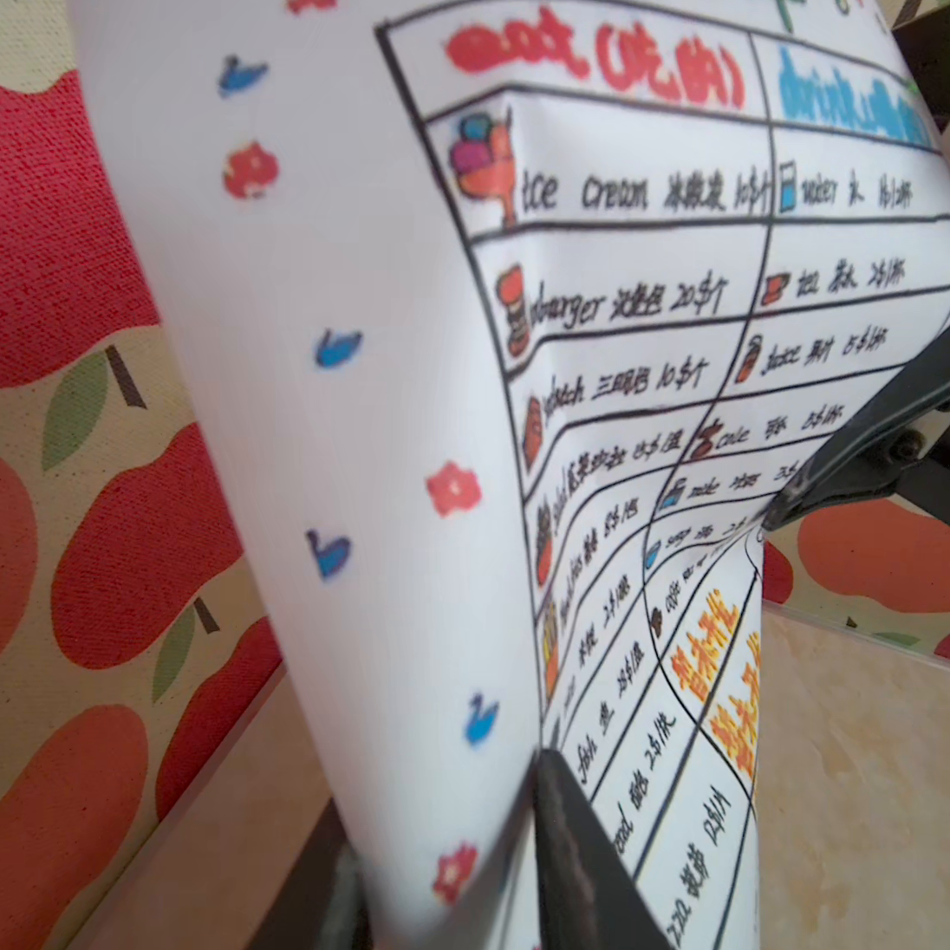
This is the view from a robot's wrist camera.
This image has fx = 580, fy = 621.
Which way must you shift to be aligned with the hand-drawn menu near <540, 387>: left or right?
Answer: right
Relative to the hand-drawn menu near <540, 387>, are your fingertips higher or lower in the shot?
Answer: lower
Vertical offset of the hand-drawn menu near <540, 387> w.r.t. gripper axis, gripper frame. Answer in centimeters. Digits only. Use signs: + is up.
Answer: 6
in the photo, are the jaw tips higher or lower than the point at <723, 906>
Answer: higher
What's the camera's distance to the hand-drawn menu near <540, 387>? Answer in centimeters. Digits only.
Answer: 8
